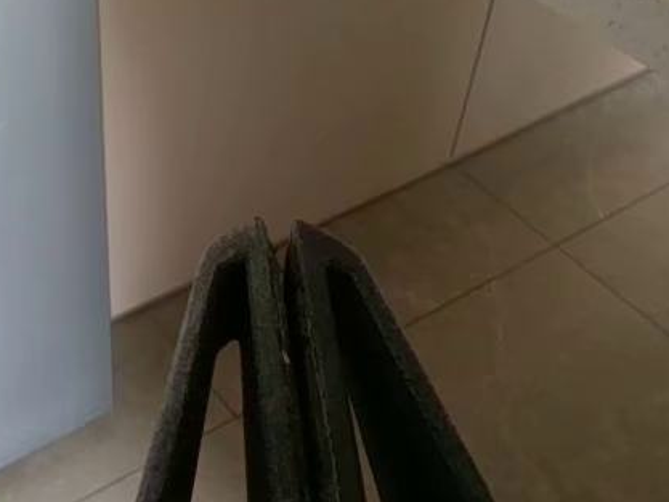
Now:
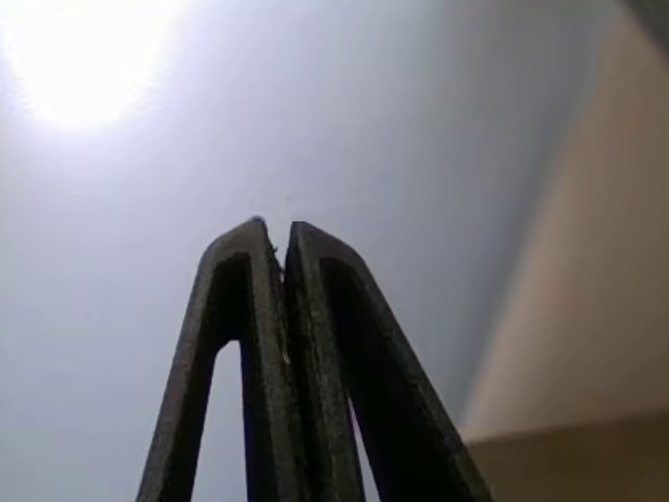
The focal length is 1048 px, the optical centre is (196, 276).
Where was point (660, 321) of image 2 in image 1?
[255, 157]
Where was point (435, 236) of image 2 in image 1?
[16, 111]
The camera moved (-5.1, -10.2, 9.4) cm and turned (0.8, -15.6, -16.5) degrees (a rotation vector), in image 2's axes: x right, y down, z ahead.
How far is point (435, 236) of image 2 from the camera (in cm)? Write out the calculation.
Same point in image 1: (16, 111)
Lens distortion: small
Without the rotation = (16, 111) rotated by (-0.8, 15.6, 16.5) degrees = (352, 123)
Shift in y = 123 − 236 = -113 px
Pixels from centre = 123 − 276 = -153 px
Depth = (focal length × move down − pixels from centre × move ahead) / shift = (1048 × (-10.2) − (-153) × 9.4) / (-113) = (-10689.6 − (-1438.2)) / (-113) = -9251.4 / (-113) = 81.9 cm
